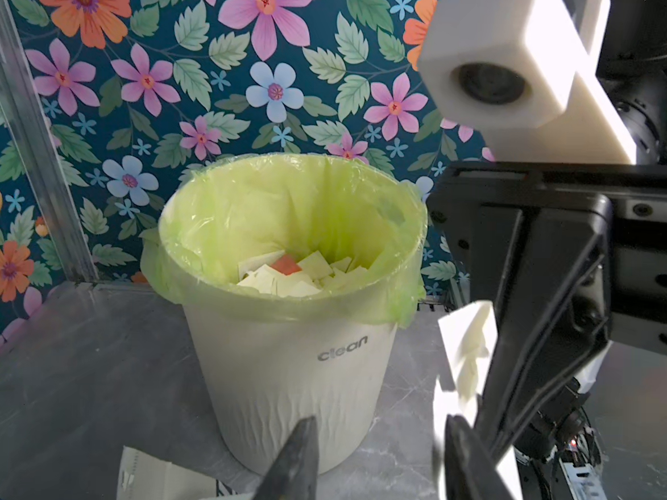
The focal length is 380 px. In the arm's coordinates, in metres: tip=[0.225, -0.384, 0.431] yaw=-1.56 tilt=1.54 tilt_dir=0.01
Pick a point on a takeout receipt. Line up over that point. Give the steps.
Takeout receipt: at (468, 348)
Spot straight below the gripper: below the picture
Error right in the picture ≈ 0.024 m
Error up in the picture ≈ 0.026 m
Picture right, in the arm's axes = (cos(yaw), sin(yaw)) = (cos(-1.56), sin(-1.56)) = (0.011, -1.000)
Picture up, in the arm's axes = (-sin(yaw), cos(yaw)) = (1.000, 0.011)
Move = error right * picture right + error up * picture up = 0.024 * (0.011, -1.000) + 0.026 * (1.000, 0.011) = (0.026, -0.024) m
Goal = tip + move = (0.225, -0.384) + (0.026, -0.024) = (0.251, -0.408) m
Distance to move = sqrt(0.026^2 + (-0.024)^2) = 0.035 m
Already lined up (within 0.02 m)? 0.035 >= 0.02, so no
